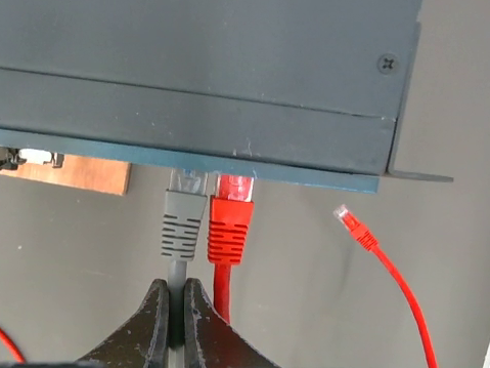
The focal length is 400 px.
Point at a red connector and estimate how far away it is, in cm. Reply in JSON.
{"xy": [231, 206], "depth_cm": 13.0}
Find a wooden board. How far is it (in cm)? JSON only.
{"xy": [81, 172], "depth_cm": 40.0}
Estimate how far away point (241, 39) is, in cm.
11.0
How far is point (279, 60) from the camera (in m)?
0.111
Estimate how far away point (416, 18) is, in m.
0.109
